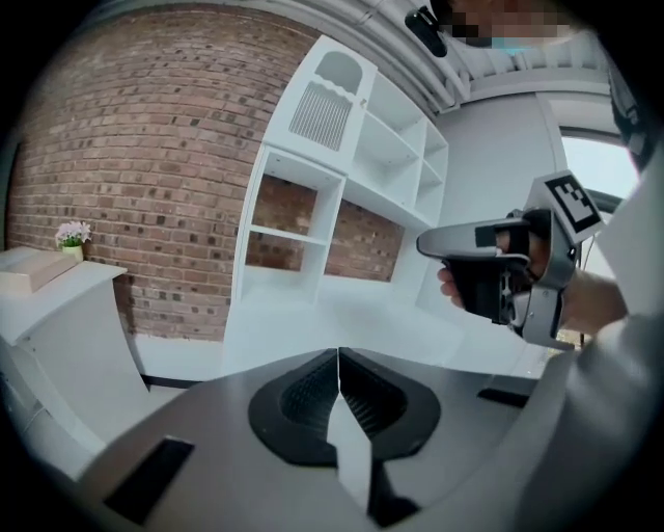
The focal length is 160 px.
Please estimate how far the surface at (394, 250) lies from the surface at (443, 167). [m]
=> Around 0.671 meters
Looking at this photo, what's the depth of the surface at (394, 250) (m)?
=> Around 1.146 meters
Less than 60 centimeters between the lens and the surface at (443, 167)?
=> No
